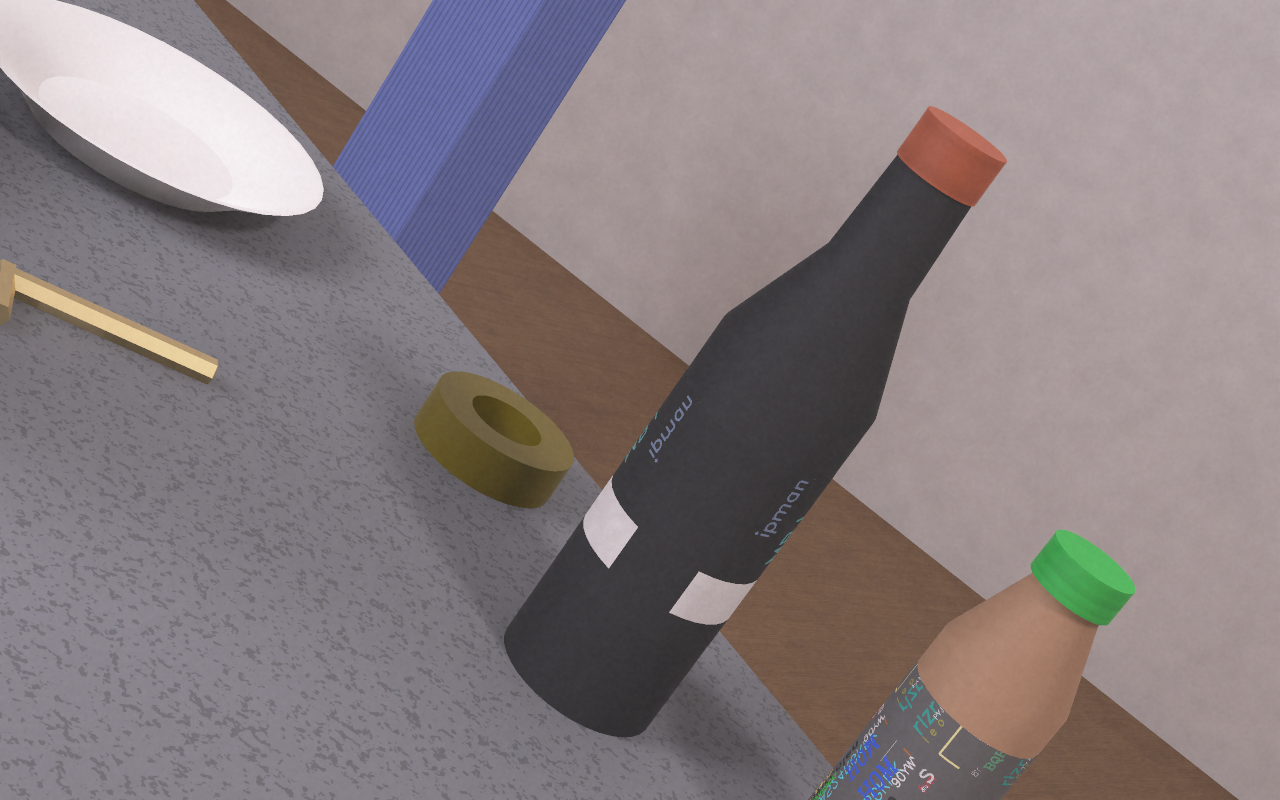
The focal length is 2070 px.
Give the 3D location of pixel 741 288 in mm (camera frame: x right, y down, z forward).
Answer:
(186, -204, 3789)

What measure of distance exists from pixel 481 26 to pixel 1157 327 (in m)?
1.65

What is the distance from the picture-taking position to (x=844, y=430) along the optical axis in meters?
0.66

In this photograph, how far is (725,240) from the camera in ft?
12.42

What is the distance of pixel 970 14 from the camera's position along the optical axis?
11.714ft

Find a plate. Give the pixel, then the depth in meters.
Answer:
[151,114], 0.920 meters

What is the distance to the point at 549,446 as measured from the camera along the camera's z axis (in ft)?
2.71

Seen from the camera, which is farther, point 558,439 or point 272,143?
point 272,143

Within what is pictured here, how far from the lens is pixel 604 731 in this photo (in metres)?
0.70

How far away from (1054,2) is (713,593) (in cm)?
301.1

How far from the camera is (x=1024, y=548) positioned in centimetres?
367.4

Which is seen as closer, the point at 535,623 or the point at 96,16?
the point at 535,623

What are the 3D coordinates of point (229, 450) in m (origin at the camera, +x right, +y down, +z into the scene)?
(-0.141, 0.017, 0.714)

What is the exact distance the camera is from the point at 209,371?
0.74 meters

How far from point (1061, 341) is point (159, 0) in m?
2.71

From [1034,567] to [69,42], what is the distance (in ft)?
1.66

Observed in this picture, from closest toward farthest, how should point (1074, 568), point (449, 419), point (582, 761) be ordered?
point (1074, 568), point (582, 761), point (449, 419)

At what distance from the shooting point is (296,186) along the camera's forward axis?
0.91 metres
